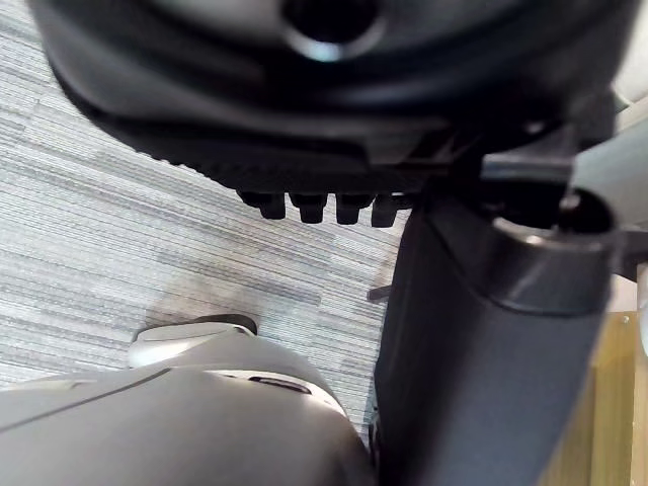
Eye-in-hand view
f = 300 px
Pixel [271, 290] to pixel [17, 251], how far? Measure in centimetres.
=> 38 cm
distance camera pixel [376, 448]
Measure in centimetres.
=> 6 cm
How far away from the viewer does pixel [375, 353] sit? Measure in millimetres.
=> 609 mm
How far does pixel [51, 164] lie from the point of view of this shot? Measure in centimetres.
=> 47 cm
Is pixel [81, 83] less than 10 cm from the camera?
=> yep
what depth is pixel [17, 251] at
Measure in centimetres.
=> 44 cm
